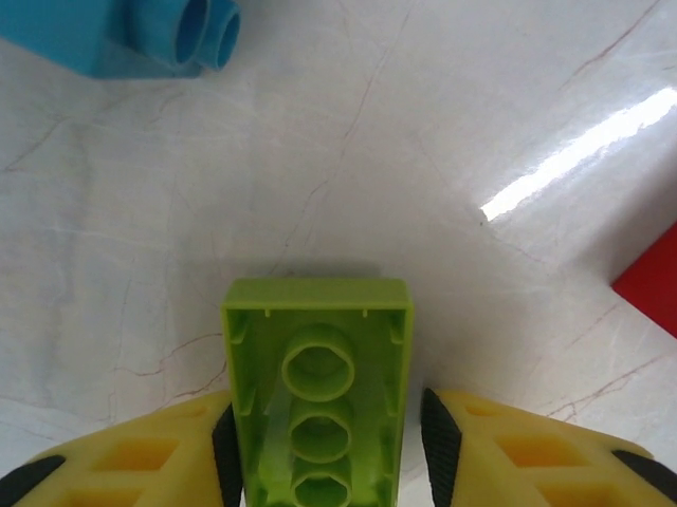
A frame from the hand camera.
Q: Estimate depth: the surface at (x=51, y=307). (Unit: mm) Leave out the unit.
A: 85
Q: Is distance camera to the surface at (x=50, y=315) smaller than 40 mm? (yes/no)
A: no
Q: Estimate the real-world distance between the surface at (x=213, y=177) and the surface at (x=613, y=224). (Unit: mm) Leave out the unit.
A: 74
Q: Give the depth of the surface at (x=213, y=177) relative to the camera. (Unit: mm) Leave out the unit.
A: 74
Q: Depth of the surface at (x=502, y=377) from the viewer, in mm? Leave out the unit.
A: 90
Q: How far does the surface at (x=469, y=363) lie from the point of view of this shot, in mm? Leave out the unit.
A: 89
